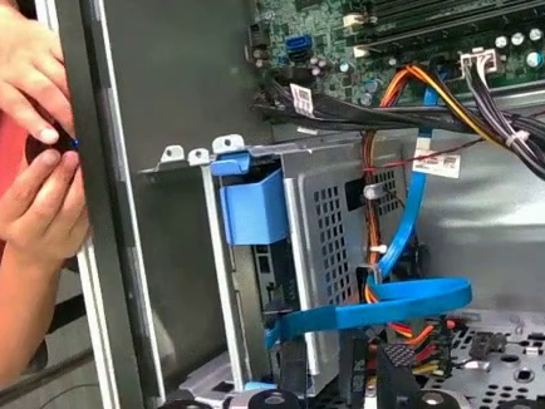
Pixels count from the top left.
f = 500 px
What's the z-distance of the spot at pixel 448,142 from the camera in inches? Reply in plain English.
The estimated depth of the spot at pixel 448,142 from the camera is 10.6 in.
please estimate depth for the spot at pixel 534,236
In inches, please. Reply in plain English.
Seen from the camera, the spot at pixel 534,236 lies at a depth of 11.6 in.
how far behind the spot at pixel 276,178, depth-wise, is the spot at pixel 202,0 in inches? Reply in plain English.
The spot at pixel 202,0 is farther from the camera than the spot at pixel 276,178 by 3.9 in.
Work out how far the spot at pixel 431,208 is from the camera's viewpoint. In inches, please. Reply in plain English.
From where the picture was taken, the spot at pixel 431,208 is about 13.0 in away.
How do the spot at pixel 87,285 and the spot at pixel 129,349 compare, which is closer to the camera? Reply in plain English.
In the comparison between the spot at pixel 87,285 and the spot at pixel 129,349, the closer to the camera is the spot at pixel 129,349.
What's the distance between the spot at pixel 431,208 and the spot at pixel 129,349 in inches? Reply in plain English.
The estimated distance from the spot at pixel 129,349 to the spot at pixel 431,208 is 8.0 in.
